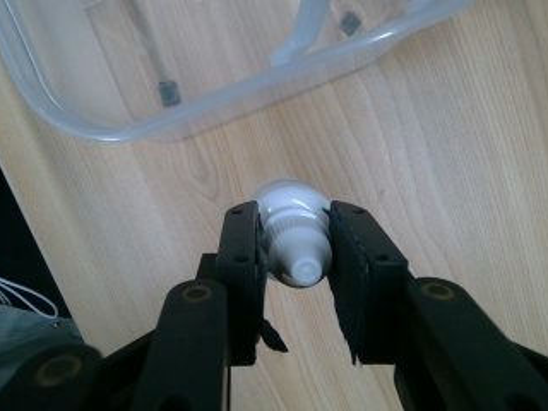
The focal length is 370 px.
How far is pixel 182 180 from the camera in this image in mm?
236

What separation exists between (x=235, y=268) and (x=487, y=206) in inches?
9.08

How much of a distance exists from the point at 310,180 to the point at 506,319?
169mm

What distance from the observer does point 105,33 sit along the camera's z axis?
22.2 centimetres

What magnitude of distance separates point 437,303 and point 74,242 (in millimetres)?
232

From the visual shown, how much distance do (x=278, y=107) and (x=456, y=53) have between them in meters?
0.117

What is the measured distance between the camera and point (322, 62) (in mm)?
232

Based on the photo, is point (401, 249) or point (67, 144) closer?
point (67, 144)

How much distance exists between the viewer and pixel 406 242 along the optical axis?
0.819 feet

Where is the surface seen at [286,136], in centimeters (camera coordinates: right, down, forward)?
(0.8, -4.4, 23.6)

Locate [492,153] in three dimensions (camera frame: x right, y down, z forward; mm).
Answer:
(142, -34, 246)

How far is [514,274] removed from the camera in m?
0.258

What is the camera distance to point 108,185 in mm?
233

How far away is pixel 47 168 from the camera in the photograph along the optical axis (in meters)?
0.229

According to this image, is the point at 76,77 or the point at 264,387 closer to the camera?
the point at 76,77

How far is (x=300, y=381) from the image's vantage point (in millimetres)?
256

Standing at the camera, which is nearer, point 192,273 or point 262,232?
point 262,232

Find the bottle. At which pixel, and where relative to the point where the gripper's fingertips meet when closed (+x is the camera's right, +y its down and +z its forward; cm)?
(293, 214), offset (0.0, -0.4, -1.1)
